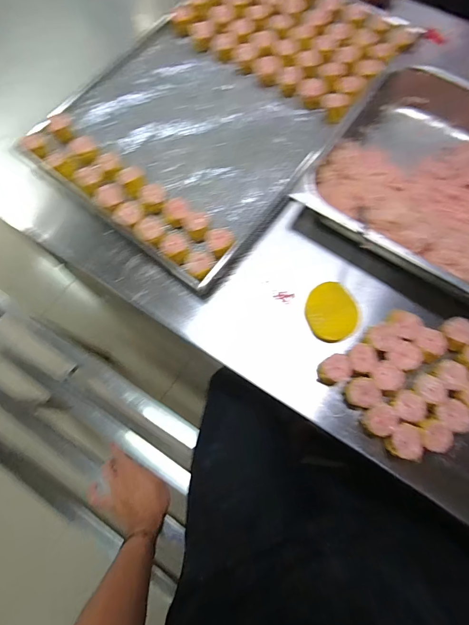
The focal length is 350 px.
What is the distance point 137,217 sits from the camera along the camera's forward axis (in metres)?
0.520

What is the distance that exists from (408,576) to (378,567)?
3.5cm

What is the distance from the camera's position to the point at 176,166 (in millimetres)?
578

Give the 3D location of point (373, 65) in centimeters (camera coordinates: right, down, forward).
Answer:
(23.6, -42.0, 58.8)

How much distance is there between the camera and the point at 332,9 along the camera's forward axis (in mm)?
629

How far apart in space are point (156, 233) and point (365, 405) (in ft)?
1.207

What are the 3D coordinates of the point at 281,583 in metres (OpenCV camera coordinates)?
(0.060, 0.345, 0.441)

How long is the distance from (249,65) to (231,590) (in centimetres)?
80.9

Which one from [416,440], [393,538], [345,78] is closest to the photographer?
[416,440]

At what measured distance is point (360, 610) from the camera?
423 millimetres

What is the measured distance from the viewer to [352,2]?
2.097ft

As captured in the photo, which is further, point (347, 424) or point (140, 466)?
point (140, 466)

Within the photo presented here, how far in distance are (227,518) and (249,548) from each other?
0.046 meters

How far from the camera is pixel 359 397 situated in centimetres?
43.5

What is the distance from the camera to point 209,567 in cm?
44.6

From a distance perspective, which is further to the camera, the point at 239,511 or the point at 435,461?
the point at 239,511

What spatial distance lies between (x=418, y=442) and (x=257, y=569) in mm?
263

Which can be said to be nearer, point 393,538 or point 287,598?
point 287,598

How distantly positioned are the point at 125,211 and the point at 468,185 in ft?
1.685

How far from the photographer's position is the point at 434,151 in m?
0.593

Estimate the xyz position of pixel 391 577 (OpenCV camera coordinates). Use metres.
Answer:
(0.203, 0.344, 0.448)

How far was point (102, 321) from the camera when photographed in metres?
1.428

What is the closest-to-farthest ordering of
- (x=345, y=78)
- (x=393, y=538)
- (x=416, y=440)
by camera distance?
(x=416, y=440), (x=393, y=538), (x=345, y=78)
